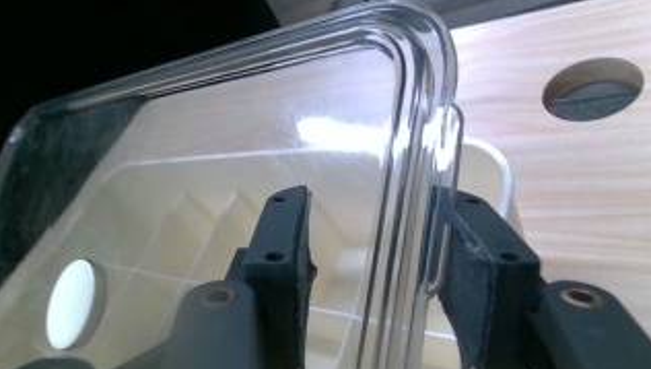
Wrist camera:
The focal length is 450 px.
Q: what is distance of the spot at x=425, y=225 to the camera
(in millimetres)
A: 92 millimetres
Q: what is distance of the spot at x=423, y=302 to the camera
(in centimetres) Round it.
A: 9 centimetres
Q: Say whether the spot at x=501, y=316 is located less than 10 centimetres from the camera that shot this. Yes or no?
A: Yes
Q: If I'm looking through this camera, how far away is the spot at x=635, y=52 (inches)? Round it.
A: 10 inches
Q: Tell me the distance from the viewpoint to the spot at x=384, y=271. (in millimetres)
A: 92 millimetres
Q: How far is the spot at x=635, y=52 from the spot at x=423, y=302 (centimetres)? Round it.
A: 24 centimetres
